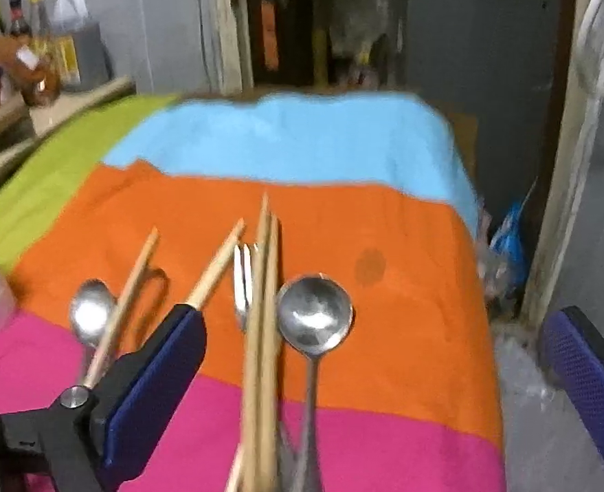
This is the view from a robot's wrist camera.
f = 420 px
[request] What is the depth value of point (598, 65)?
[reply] 0.597 meters
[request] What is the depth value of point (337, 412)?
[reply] 0.190 meters
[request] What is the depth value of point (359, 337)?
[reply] 0.228 meters
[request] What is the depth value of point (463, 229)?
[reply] 0.299 meters
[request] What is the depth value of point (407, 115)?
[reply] 0.425 meters
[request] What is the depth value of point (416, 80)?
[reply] 1.051 meters
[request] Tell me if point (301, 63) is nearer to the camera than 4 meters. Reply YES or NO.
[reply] YES
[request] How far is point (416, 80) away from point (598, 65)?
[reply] 0.529 meters
